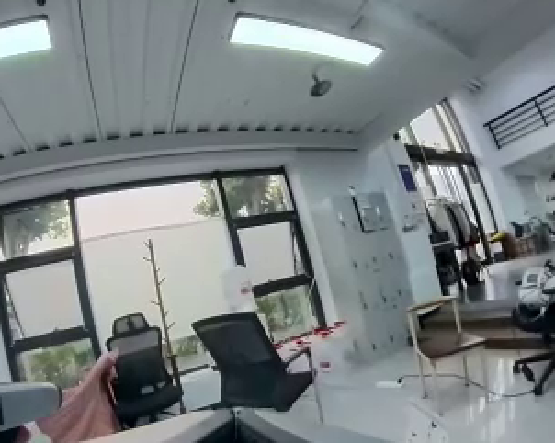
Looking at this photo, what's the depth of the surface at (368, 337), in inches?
108
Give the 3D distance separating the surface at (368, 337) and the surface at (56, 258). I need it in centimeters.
342
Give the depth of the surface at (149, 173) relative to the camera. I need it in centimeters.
298
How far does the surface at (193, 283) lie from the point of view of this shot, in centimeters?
292
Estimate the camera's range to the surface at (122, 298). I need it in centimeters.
251
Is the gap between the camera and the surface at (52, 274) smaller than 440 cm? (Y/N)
Y
